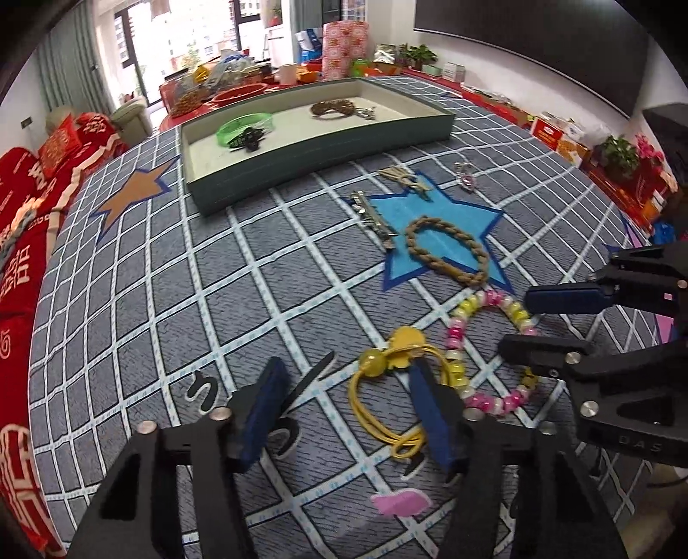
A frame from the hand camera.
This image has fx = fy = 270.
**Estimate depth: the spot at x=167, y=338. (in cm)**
13.3 cm

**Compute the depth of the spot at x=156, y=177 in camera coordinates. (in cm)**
24.1 cm

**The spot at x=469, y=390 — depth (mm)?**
113 mm

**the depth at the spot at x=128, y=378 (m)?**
0.118 m

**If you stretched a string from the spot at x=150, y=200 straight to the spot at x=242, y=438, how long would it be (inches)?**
10.8 in

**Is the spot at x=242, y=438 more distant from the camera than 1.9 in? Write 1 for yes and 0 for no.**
1

